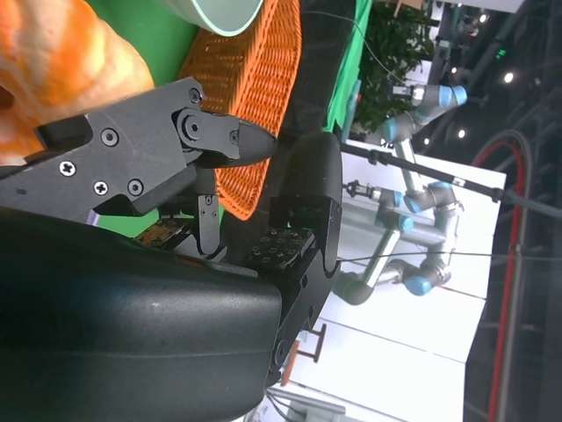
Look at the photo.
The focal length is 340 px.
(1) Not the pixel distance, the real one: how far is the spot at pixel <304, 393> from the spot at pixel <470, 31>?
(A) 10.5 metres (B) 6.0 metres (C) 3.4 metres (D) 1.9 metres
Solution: (B) 6.0 metres
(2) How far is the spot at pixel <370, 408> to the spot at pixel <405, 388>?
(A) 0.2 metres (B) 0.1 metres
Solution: (A) 0.2 metres
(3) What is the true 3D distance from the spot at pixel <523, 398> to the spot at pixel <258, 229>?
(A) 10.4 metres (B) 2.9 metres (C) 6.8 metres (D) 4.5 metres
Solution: (D) 4.5 metres
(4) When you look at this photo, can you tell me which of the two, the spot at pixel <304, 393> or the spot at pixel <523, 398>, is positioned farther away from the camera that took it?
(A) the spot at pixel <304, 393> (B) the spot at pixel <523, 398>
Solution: (B) the spot at pixel <523, 398>
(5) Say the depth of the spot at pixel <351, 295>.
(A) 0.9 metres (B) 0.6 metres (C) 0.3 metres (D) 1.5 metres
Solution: (D) 1.5 metres
